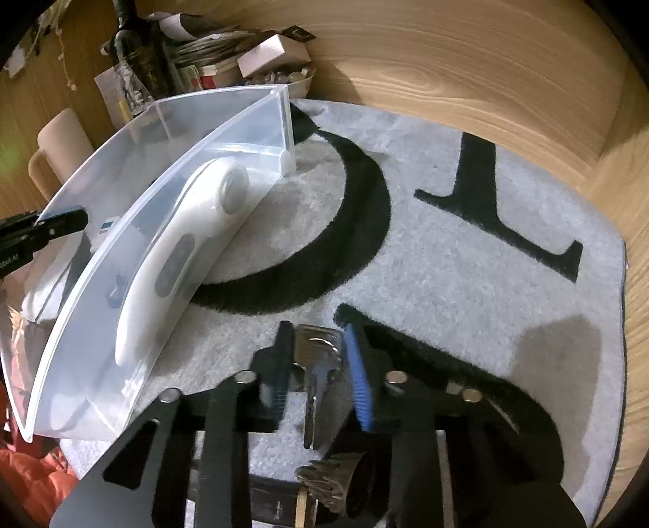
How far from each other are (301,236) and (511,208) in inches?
7.15

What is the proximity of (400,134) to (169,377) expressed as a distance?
28.6cm

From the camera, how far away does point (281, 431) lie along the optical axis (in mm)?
101

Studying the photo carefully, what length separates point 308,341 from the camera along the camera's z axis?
0.12m

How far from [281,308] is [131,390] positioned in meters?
0.11

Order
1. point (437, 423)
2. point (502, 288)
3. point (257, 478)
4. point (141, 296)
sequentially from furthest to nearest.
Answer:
point (502, 288) > point (141, 296) > point (257, 478) > point (437, 423)

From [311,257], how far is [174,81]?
0.34 meters

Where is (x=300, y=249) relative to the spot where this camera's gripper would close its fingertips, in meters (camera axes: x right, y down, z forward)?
(-0.012, -0.050, 0.028)

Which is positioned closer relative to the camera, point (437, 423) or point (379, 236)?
point (437, 423)

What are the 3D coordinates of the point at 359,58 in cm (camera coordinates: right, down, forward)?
(5.6, -28.4, 24.4)

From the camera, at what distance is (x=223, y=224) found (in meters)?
0.15

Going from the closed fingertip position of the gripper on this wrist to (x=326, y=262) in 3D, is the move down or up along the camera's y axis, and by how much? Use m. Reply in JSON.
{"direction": "up", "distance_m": 0.041}

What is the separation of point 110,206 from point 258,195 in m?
0.16

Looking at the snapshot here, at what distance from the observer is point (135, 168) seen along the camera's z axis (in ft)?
0.63

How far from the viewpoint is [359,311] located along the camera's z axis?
0.13m

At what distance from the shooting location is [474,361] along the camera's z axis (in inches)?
4.35

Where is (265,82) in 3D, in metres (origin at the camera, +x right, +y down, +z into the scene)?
(-0.066, -0.233, 0.243)

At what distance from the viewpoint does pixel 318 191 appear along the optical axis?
7.30 inches

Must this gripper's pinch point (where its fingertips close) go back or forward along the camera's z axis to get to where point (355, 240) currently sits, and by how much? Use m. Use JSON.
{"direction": "forward", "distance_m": 0.030}

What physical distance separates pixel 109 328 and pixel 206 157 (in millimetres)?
103

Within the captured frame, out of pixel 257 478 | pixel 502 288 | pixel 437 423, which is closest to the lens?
pixel 437 423

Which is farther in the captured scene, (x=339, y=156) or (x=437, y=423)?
(x=339, y=156)

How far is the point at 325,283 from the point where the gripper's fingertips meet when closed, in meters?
0.03

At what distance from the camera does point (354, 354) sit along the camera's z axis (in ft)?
0.31

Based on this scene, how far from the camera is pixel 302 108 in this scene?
257mm

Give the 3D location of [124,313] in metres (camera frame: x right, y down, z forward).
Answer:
(-0.103, 0.023, 0.103)

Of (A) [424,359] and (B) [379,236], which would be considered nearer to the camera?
(A) [424,359]
